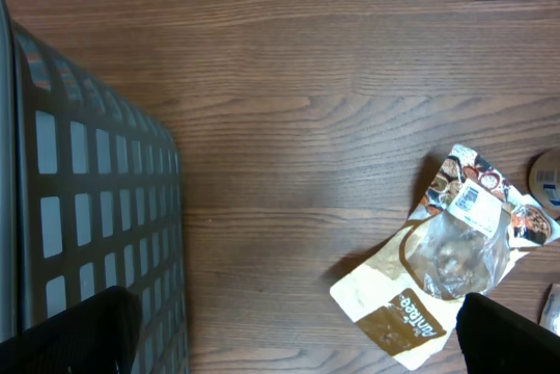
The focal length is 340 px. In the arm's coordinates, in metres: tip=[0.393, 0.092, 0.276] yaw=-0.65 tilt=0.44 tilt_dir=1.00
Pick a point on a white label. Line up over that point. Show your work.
White label: pixel (475, 207)
Going straight down, the gripper lands at: (303, 214)
Offset right in the picture ≈ 0.165 m
Offset up in the picture ≈ 0.014 m
Picture right, in the arm's axes = (cos(yaw), sin(yaw)) = (cos(-0.65), sin(-0.65)) = (0.796, -0.605)
Picture up, in the arm's axes = (-sin(yaw), cos(yaw)) = (0.605, 0.796)
Move = offset right × picture right + offset up × picture up = 0.165 × (0.796, -0.605) + 0.014 × (0.605, 0.796) = (0.140, -0.089) m
Goal = tip + move = (0.393, 0.092) + (0.140, -0.089) = (0.533, 0.003) m
Distance to move = √(0.140² + (-0.089)²) = 0.166 m
Already lined up (within 0.02 m)? 0.166 ≥ 0.02, so no
